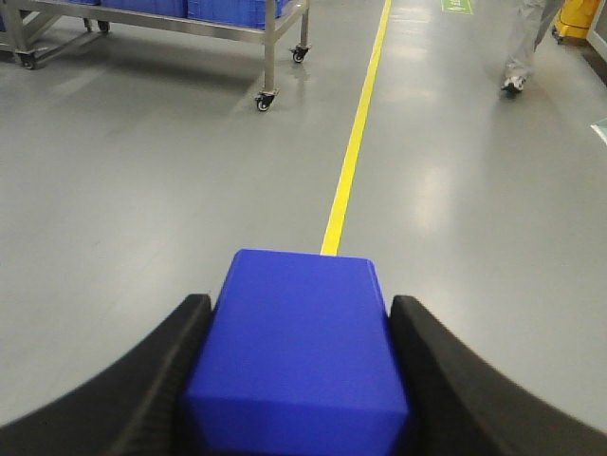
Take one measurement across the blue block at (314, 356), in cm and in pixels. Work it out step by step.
Actual span: about 4.9 cm
Edges: (204, 348), (395, 362)
Span in the image = sqrt((395 - 204)^2 + (362 - 348)^2) = 192 px
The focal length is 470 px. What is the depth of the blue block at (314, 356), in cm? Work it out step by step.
Depth = focal length * actual span / span in the image = 470 * 4.9 / 192 = 12.0 cm
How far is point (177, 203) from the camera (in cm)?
177.7
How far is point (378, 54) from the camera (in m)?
3.179
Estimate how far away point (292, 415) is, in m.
0.091
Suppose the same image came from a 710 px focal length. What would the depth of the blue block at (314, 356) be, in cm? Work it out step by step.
Depth = focal length * actual span / span in the image = 710 * 4.9 / 192 = 18.1 cm
